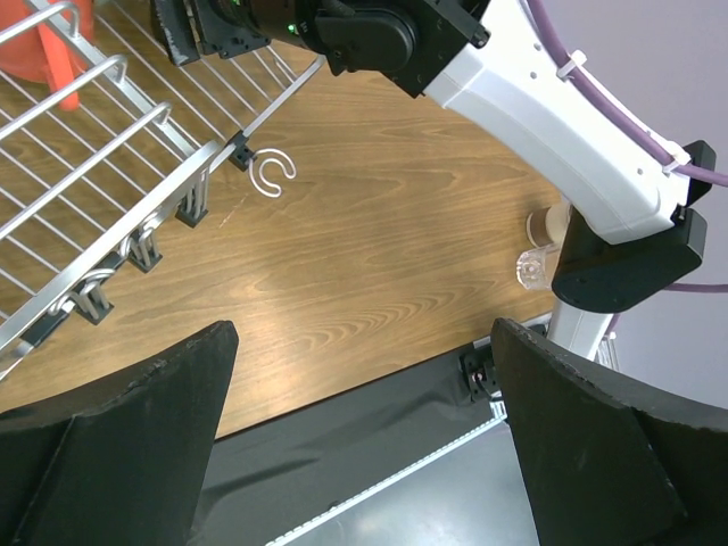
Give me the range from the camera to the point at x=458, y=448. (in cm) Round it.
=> Close to 62 centimeters.
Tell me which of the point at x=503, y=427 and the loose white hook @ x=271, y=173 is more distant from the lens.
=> I think the point at x=503, y=427.
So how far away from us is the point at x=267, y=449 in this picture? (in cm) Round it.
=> Roughly 47 centimeters.
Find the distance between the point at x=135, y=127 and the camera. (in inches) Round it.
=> That's 9 inches.
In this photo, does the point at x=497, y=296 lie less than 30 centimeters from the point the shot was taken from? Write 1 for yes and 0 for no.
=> 0
